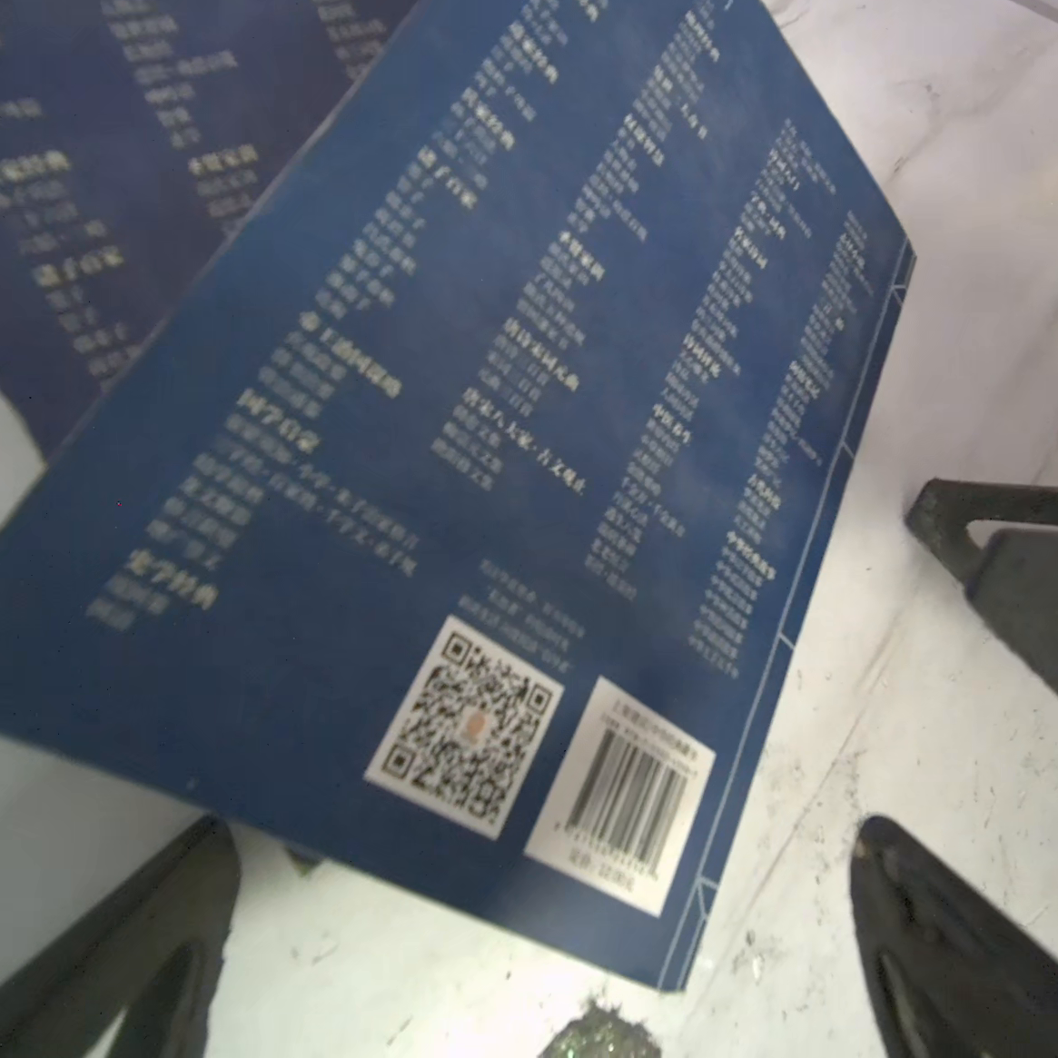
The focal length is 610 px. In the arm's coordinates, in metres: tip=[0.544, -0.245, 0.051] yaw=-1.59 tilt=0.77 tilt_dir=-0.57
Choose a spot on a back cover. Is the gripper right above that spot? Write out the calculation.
Back cover: at (398, 583)
Where the gripper would land: (513, 836)
Gap right in the image ~ -0.023 m
Gap up in the image ~ 0.040 m
Image right, in the arm's axes = (cos(yaw), sin(yaw)) = (cos(-1.59), sin(-1.59)) = (-0.019, -1.000)
Image up, in the arm's axes = (-sin(yaw), cos(yaw)) = (1.000, -0.019)
Move = gap right * image right + gap up * image up = -0.023 * (-0.019, -1.000) + 0.040 * (1.000, -0.019) = (0.040, 0.022) m
Target = tip + move = (0.544, -0.245) + (0.040, 0.022) = (0.584, -0.223) m
Distance to move = sqrt(0.040**2 + 0.022**2) = 0.046 m
Lined up (within 0.02 m)? 0.046 >= 0.02, so no
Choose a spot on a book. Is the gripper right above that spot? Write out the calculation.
Book: at (71, 117)
Where the gripper would land: (513, 836)
Gap right in the image ~ -0.072 m
Gap up in the image ~ 0.103 m
Image right, in the arm's axes = (cos(yaw), sin(yaw)) = (cos(-1.59), sin(-1.59)) = (-0.019, -1.000)
Image up, in the arm's axes = (-sin(yaw), cos(yaw)) = (1.000, -0.019)
Move = gap right * image right + gap up * image up = -0.072 * (-0.019, -1.000) + 0.103 * (1.000, -0.019) = (0.104, 0.070) m
Target = tip + move = (0.544, -0.245) + (0.104, 0.070) = (0.648, -0.175) m
Distance to move = sqrt(0.104**2 + 0.070**2) = 0.125 m
Lined up (within 0.02 m)? 0.125 >= 0.02, so no
